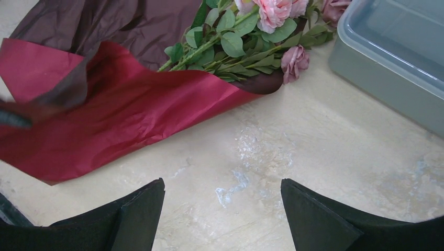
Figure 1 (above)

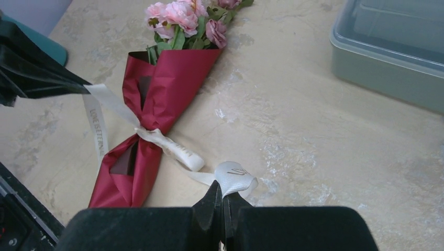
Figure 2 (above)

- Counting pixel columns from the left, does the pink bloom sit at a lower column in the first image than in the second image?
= no
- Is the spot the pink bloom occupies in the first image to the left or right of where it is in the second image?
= right
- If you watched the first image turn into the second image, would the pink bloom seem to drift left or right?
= left
